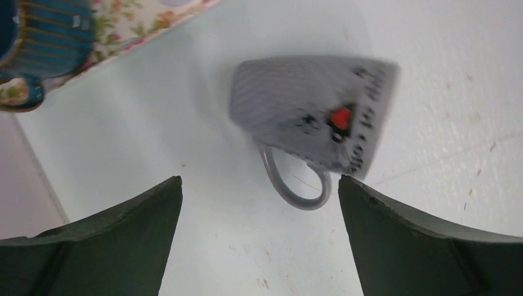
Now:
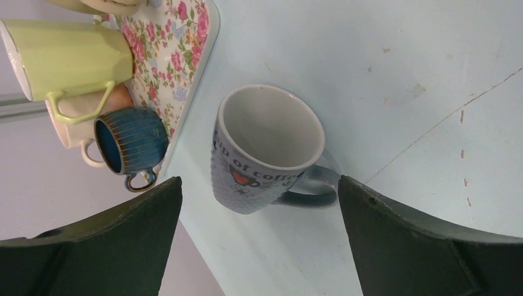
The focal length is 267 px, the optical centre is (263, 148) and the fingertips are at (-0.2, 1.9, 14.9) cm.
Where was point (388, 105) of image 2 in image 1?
[446, 120]
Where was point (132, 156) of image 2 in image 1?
[37, 47]
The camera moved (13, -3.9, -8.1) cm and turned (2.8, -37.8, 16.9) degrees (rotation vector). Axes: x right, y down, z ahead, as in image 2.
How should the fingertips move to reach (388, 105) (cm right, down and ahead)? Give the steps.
In image 1: (446, 120)
Lens distortion: small
Without the rotation = (446, 120) rotated by (-2.8, 37.8, -16.9) degrees = (1003, -84)
Parallax in x = 1003 − 388 = 615 px
Pixels from centre = 1003 − 263 = 740 px
Depth = (focal length × move right − pixels from centre × move ahead) ÷ parallax = (267 × 13 − 740 × (-8.1)) ÷ 615 = (3471 − (-5994)) ÷ 615 = 9465 ÷ 615 = 15.4 cm
Right of the camera = (x − centre x) × depth ÷ focal length = (388 − 263) × 15.4 ÷ 267 = 7.2 cm
Down from the camera = (y − centre y) × depth ÷ focal length = (105 − 148) × 15.4 ÷ 267 = -2.5 cm
Offset = (right, down, depth) − fingertips = (7.2, -2.5, 15.4) − (-0.2, 1.9, 14.9) = (7.4, -4.4, 0.5) cm
Would closing now pinch that exact spot? no
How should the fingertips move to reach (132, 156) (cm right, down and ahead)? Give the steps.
In image 1: (37, 47)
Lens distortion: small
Without the rotation = (37, 47) rotated by (-2.8, 37.8, -16.9) degrees = (239, 115)
Parallax in x = 239 − 132 = 107 px
Pixels from centre = 239 − 263 = -24 px
Depth = (focal length × move right − pixels from centre × move ahead) ÷ parallax = (267 × 13 − (-24) × (-8.1)) ÷ 107 = (3471 − 194.4) ÷ 107 = 3276.6 ÷ 107 = 30.6 cm
Right of the camera ≈ -15.2 cm
Down from the camera ≈ 1.0 cm
Offset = (right, down, depth) − fingertips = (-15.2, 1.0, 30.6) − (-0.2, 1.9, 14.9) = (-15.0, -0.9, 15.7) cm
Would closing now pinch that exact spot? no
